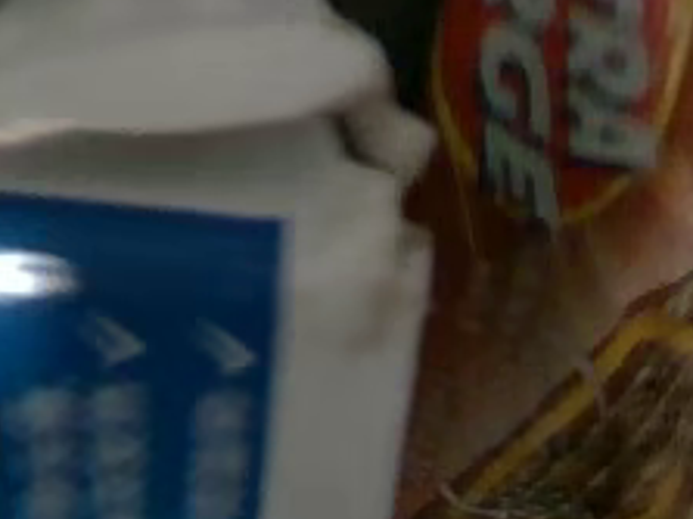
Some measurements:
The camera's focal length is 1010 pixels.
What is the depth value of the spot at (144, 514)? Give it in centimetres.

5.0 centimetres.

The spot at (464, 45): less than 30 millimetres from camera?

No.

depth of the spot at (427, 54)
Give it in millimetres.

85 millimetres.

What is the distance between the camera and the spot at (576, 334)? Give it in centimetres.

8.0 centimetres.

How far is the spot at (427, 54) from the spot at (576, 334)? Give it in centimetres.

2.5 centimetres.

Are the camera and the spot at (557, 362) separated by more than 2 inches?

Yes.

